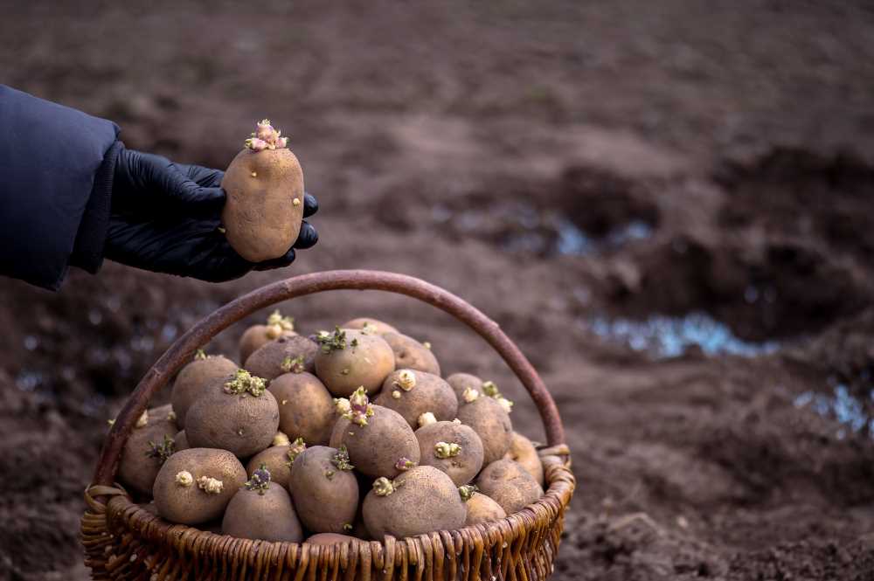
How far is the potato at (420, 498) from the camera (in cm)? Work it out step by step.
Opposite edges: (361, 515), (461, 497)
Real span ≈ 26.5 cm
Apparent span = √((461 - 361)² + (515 - 497)²) = 102 px
Focal length ≈ 800 px
Distance from the camera = focal length · real span / apparent span = 800 · 26.5 / 102 = 207.8 cm
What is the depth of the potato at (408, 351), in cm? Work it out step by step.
Opposite edges: (382, 334), (440, 375)
Real span ≈ 23.3 cm
Apparent span = √((440 - 382)² + (375 - 334)²) = 71 px
Distance from the camera = focal length · real span / apparent span = 800 · 23.3 / 71 = 262.5 cm
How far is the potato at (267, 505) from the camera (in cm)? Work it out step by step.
Opposite edges: (221, 529), (302, 529)
Real span ≈ 21.0 cm
Apparent span = 302 - 221 = 81 px
Distance from the camera = focal length · real span / apparent span = 800 · 21.0 / 81 = 207.4 cm
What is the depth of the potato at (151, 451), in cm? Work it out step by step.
Opposite edges: (170, 405), (127, 489)
Real span ≈ 27.6 cm
Apparent span = √((170 - 127)² + (489 - 405)²) = 94 px
Distance from the camera = focal length · real span / apparent span = 800 · 27.6 / 94 = 234.9 cm
